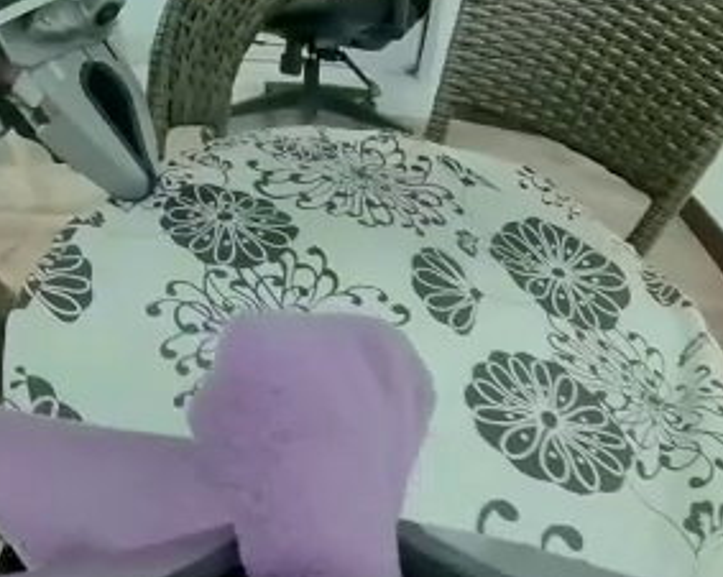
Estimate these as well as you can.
By what amount is the spot at 657,200 deeper than the spot at 576,534? -> roughly 0.179 meters
Depth order question: does the spot at 65,116 come after the spot at 622,425 going away from the camera? (Y/N) -> Y
what is distance of the spot at 256,70 to the camera -> roughly 1.477 meters
What is the distance between the camera and the spot at 70,39? -> roughly 0.179 meters
